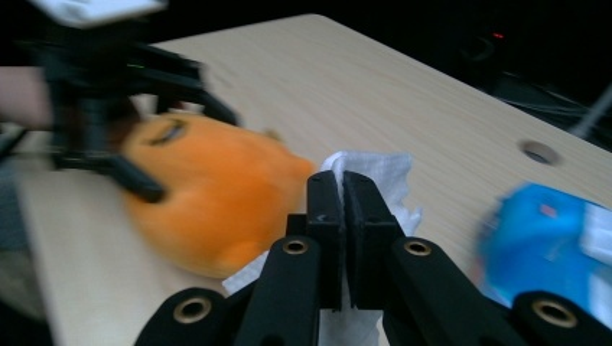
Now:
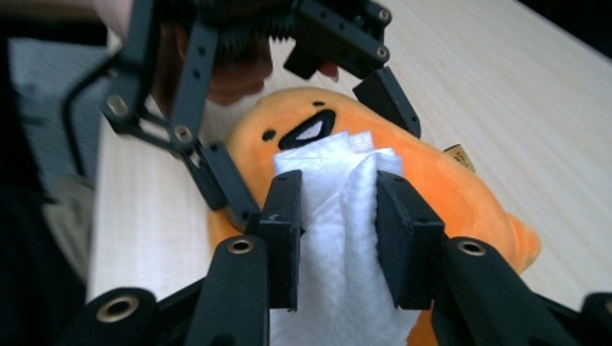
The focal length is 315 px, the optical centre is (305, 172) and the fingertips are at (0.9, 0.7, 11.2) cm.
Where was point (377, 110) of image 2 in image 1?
[214, 117]
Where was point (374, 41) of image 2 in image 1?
[193, 79]
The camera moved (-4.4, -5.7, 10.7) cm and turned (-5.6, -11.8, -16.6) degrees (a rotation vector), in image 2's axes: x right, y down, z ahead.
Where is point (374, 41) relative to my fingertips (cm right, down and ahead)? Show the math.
In image 1: (193, 79)
Lens distortion: small
Without the rotation = (193, 79) rotated by (5.6, 11.8, 16.6) degrees = (293, 30)
Disparity in x = 293 − 374 = -81 px
Pixels from centre = 293 − 305 = -12 px
Depth = (focal length × move right − pixels from centre × move ahead) ÷ disparity = (315 × (-4.4) − (-12) × 10.7) ÷ (-81) = (-1386 − (-128.4)) ÷ (-81) = -1257.6 ÷ (-81) = 15.5 cm
Right of the camera = (x − centre x) × depth ÷ focal length = (374 − 305) × 15.5 ÷ 315 = 3.4 cm
Down from the camera = (y − centre y) × depth ÷ focal length = (41 − 172) × 15.5 ÷ 315 = -6.4 cm
From the fingertips = (right, down, depth) − fingertips = (3.4, -6.4, 15.5) − (0.9, 0.7, 11.2) = (2.5, -7.1, 4.3) cm
Would closing now pinch that exact spot? no
